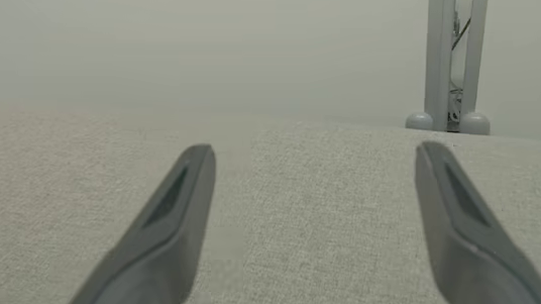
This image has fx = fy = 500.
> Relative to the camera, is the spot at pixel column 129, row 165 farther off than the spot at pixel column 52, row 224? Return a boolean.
true
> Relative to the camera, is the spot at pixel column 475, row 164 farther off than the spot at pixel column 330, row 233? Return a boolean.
true
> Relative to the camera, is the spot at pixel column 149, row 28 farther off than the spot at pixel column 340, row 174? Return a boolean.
true
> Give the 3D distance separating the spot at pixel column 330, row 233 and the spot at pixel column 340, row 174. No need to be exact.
roughly 7 centimetres
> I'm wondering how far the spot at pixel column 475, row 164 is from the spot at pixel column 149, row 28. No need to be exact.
Best guess: 55 centimetres.
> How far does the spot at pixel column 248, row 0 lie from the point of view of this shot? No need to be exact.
It's about 67 centimetres away.
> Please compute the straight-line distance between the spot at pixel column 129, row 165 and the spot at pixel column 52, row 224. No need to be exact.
It comes to 7 centimetres.
